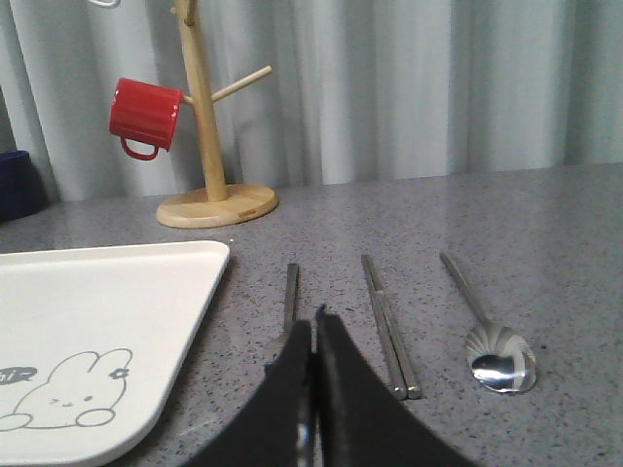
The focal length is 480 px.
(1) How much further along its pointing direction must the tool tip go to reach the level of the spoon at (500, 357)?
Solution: I'd say 5.3 in.
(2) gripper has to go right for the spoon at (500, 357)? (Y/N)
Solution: Y
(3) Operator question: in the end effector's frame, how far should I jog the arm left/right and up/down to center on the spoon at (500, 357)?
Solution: Go 4.2 in to the right and 3.9 in down.
